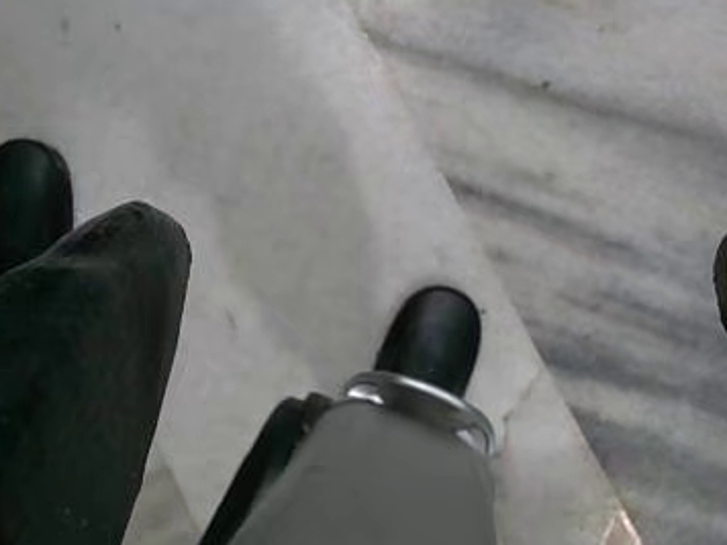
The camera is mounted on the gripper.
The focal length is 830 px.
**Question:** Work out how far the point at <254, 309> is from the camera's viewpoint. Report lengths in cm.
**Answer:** Roughly 63.3 cm from the viewpoint.

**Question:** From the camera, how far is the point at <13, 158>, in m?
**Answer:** 0.617 m from the camera.

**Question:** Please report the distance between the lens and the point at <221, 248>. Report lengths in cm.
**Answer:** About 63.1 cm from the camera.

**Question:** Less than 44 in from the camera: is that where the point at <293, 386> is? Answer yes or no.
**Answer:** Yes

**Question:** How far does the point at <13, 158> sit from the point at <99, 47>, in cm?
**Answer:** Roughly 10.3 cm.

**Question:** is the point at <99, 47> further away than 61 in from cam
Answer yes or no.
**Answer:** No

